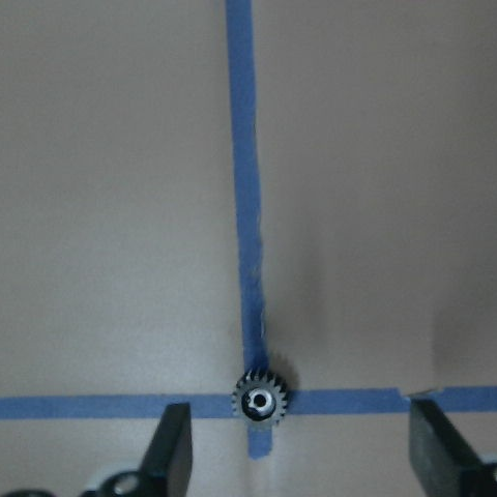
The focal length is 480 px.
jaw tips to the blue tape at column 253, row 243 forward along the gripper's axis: 3 centimetres
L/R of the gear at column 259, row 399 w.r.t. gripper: Left
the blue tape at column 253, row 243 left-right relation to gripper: Left
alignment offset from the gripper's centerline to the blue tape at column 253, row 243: 2 centimetres to the left / 6 centimetres up
